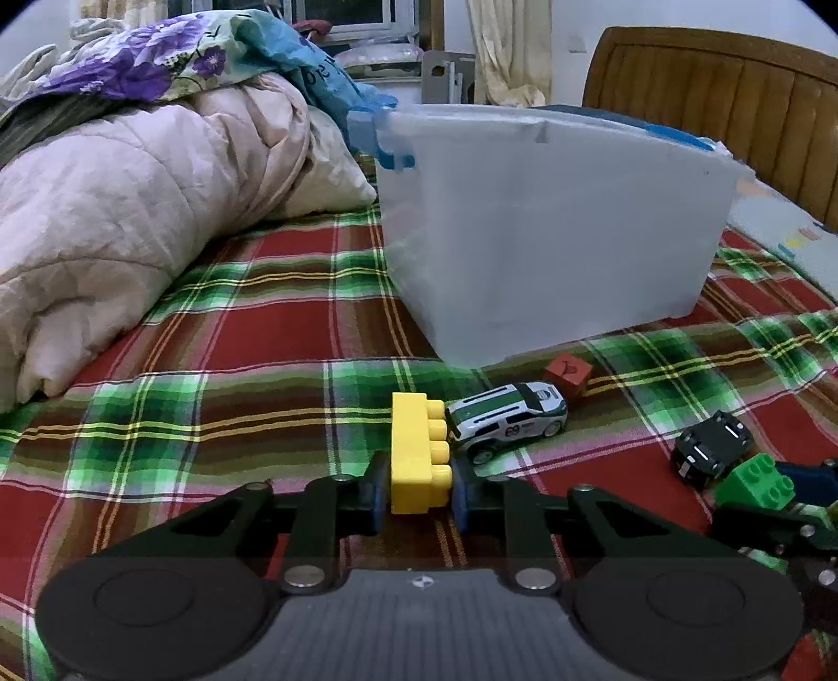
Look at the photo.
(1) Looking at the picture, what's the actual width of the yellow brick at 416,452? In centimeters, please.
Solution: 2.3 centimeters
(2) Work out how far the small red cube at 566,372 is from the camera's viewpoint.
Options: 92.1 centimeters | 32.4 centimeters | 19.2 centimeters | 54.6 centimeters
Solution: 19.2 centimeters
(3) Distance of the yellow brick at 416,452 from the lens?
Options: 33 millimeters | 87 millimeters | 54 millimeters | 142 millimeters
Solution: 142 millimeters
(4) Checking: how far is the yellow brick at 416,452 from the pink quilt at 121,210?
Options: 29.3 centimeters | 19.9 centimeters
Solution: 29.3 centimeters
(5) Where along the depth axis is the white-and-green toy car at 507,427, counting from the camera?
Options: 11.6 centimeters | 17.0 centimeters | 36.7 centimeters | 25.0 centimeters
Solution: 17.0 centimeters
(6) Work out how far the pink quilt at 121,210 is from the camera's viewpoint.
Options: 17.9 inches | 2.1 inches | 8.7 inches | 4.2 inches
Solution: 8.7 inches
